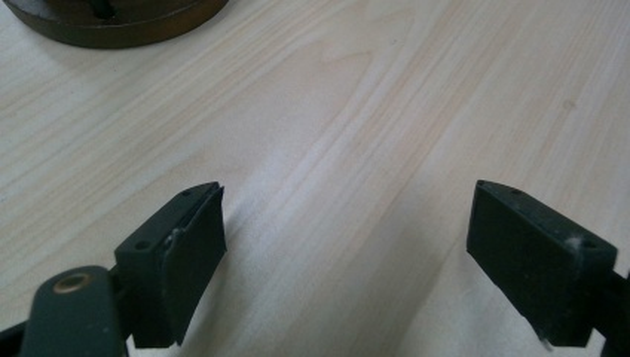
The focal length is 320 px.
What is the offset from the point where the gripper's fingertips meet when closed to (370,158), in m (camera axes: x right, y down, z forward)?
(0.012, -0.015, 0.011)

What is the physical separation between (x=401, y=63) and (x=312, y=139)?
0.060 meters

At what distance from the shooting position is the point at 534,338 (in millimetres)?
100

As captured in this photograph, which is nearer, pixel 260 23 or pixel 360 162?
pixel 360 162

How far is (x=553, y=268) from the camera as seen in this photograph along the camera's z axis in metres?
0.064

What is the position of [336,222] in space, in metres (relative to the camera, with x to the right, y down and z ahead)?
(0.007, 0.015, 0.112)

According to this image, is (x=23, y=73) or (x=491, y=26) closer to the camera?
(x=23, y=73)

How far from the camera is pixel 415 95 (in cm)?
14.0

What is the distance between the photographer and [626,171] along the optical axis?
131mm

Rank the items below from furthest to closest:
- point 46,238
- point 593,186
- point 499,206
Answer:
point 593,186 → point 46,238 → point 499,206

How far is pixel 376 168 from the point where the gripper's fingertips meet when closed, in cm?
2.0

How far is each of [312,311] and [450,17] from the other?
0.158m

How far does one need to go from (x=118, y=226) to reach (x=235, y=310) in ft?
0.157

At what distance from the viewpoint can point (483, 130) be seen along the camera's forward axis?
13.5 centimetres

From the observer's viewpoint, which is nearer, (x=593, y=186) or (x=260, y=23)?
(x=593, y=186)

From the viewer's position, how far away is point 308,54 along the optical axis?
146 millimetres

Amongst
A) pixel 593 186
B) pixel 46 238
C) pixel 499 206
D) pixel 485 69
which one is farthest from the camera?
pixel 485 69

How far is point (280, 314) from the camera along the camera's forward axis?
9.7cm

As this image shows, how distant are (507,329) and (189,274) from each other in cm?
9.7

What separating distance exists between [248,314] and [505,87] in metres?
0.145

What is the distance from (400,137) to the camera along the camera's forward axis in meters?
0.130

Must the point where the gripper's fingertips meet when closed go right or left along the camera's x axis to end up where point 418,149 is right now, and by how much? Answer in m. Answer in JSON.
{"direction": "right", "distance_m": 0.031}

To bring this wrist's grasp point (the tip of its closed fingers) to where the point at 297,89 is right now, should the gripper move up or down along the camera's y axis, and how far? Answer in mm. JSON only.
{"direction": "up", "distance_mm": 45}

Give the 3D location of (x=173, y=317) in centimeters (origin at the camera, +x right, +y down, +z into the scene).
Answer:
(-2.8, 2.8, 6.4)

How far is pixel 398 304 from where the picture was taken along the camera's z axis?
0.332 ft

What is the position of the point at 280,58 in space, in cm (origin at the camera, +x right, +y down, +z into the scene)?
(-1.6, -5.3, 14.3)
